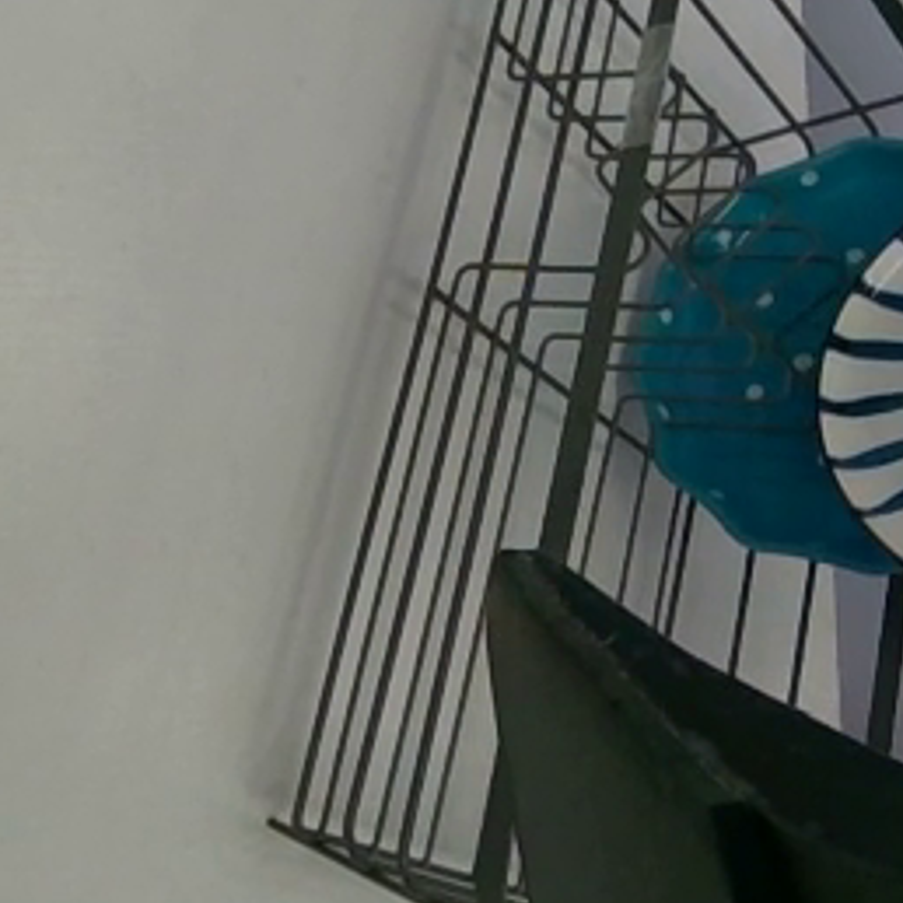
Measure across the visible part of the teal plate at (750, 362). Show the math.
Physical size ≈ 16.9 cm
Opposite edges: (742, 540), (845, 144)
Size in pixels = √((845 - 742)² + (540 - 144)²) = 409 px
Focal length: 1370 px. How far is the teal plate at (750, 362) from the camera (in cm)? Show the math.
Depth = focal length × physical size / size in pixels = 1370 × 16.9 / 409 = 56.6 cm
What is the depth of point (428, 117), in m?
0.523
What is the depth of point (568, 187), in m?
0.588
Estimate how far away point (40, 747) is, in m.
0.393
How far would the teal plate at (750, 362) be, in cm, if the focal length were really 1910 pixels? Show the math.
Depth = focal length × physical size / size in pixels = 1910 × 16.9 / 409 = 78.9 cm
